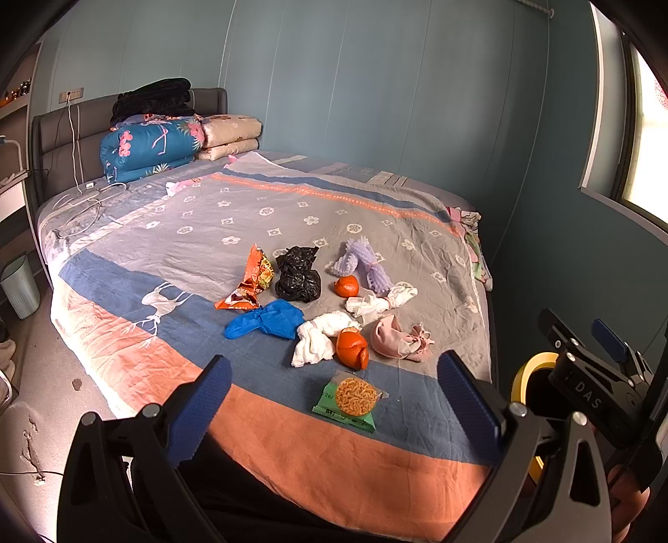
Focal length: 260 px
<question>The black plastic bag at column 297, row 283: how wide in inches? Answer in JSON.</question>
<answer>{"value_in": 2.8}</answer>
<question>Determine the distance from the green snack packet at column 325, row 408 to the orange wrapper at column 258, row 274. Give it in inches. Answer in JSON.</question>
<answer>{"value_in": 10.6}</answer>
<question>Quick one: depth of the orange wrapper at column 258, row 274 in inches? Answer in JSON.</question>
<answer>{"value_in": 17.7}</answer>
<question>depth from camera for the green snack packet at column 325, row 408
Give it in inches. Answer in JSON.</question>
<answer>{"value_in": 10.8}</answer>
